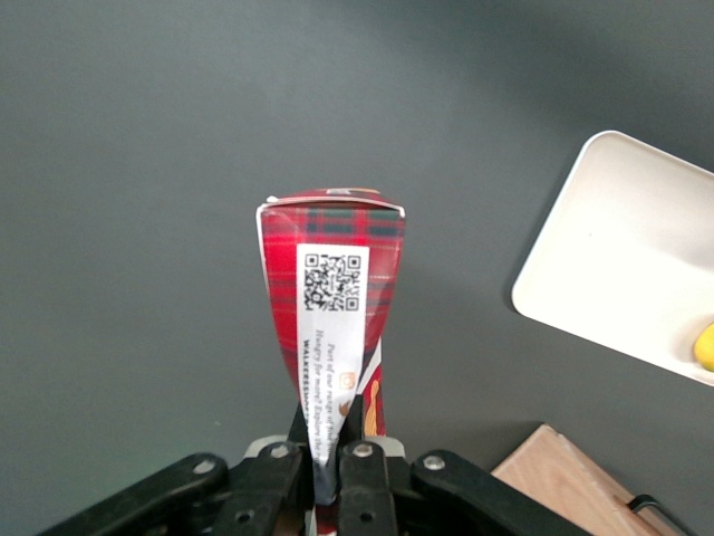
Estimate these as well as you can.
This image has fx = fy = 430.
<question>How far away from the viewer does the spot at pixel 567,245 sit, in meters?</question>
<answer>0.588</answer>
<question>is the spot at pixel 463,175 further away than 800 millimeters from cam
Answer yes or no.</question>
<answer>No.</answer>
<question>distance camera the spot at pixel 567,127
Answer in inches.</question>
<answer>21.6</answer>
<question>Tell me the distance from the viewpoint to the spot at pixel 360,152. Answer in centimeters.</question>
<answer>55.5</answer>
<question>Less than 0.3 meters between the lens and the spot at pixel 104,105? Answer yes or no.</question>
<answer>No.</answer>
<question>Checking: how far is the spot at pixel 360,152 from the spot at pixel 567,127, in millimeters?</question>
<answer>265</answer>
